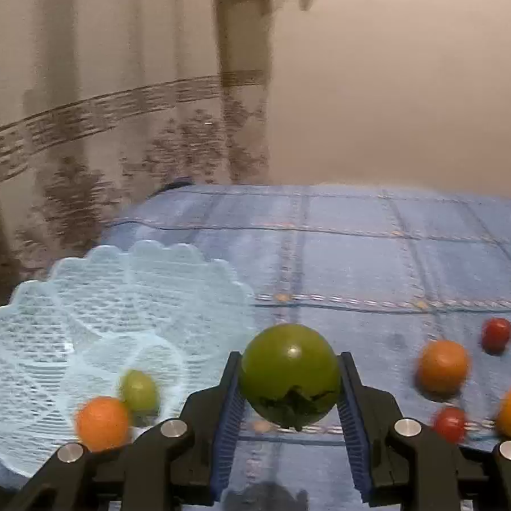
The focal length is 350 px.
Please compare the green fruit near (290, 379) and the orange fruit near (104, 419) and say which is nearer to the camera. Return JSON.
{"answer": "green fruit"}
gripper aperture needed for the green fruit near (290, 379)? Measure in inches. Return JSON.
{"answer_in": 1.3}
